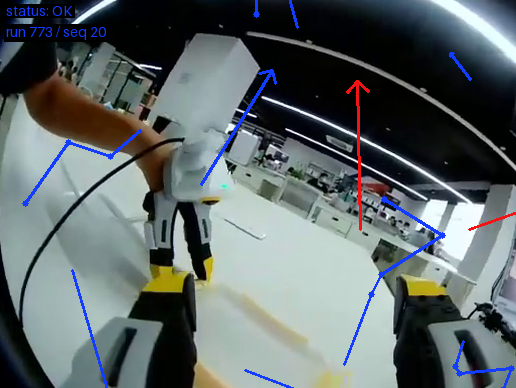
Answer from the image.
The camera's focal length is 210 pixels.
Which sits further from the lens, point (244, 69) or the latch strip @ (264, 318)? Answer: point (244, 69)
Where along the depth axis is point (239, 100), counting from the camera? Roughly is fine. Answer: approximately 383 centimetres
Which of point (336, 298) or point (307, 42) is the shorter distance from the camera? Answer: point (336, 298)
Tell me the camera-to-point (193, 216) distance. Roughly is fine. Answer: approximately 28 centimetres
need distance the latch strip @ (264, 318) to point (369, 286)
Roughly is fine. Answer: approximately 44 centimetres
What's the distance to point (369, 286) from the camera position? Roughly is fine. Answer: approximately 54 centimetres
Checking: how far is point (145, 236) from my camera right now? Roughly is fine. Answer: approximately 22 centimetres
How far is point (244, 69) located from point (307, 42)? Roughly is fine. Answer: approximately 144 centimetres
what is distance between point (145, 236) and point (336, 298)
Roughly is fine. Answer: approximately 40 centimetres
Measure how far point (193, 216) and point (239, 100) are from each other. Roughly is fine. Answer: approximately 399 centimetres
